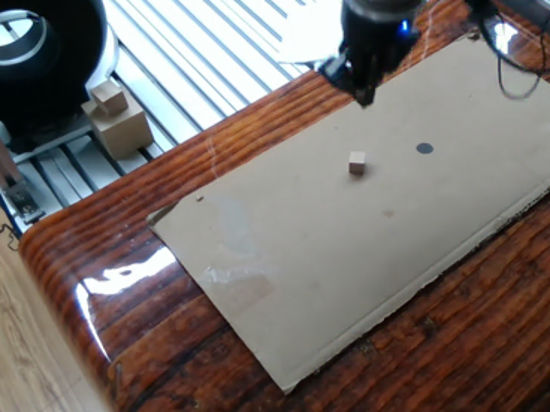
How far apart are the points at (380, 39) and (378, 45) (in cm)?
0.8
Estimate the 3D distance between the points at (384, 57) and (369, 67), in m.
0.023
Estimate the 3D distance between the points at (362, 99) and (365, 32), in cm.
13.2
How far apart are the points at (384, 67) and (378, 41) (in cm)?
7.5
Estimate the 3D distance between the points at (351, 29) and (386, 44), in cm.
3.6
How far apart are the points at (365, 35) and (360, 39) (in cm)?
1.0
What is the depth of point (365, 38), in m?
0.663
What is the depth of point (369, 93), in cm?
77.2
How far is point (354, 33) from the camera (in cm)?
66.7
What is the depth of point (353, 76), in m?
0.751
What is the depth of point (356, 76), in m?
0.753
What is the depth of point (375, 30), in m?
0.652
